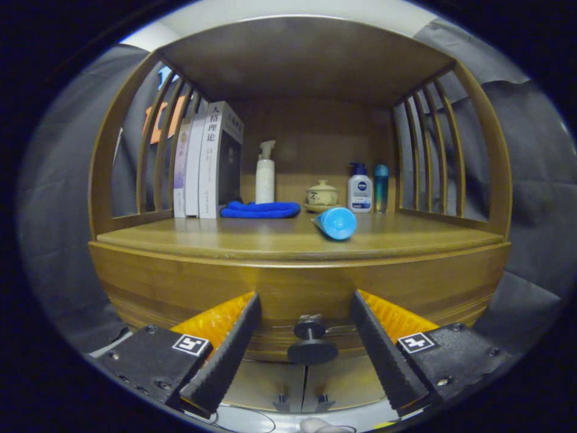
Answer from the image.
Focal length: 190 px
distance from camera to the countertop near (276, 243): 16.8 centimeters.
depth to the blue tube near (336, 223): 16.9 centimeters.
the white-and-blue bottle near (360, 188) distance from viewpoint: 43.8 centimeters.
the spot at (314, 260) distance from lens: 14.0 centimeters.
